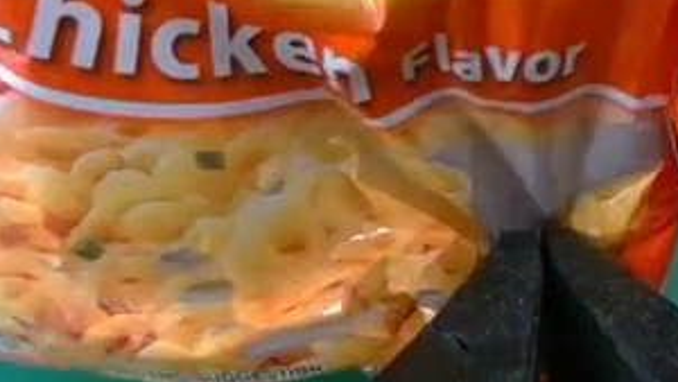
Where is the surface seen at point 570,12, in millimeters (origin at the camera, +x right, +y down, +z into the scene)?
(27, -21, 82)

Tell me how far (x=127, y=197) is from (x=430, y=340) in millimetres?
44

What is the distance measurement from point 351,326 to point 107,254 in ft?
0.105

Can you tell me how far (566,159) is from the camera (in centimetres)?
9.3

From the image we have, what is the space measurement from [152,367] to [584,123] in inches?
2.55

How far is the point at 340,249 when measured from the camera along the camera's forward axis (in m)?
0.099

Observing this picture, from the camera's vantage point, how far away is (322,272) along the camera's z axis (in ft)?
0.325

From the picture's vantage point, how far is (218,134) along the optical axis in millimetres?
93

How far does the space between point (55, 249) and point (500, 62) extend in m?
0.059

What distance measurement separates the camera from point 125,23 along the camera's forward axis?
3.43 inches

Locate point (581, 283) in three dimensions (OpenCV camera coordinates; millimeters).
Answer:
(28, 11, 83)

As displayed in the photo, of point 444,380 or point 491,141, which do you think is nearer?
point 444,380

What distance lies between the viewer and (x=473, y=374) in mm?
64

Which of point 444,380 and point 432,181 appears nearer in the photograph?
point 444,380

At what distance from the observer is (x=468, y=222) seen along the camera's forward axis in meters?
0.097

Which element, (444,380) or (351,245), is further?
(351,245)

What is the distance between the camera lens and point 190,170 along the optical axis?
95mm

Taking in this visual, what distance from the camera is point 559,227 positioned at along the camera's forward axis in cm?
9.6

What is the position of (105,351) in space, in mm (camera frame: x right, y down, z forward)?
(-29, 20, 101)

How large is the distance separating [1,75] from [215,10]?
26mm

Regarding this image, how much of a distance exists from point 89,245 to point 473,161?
1.92 inches
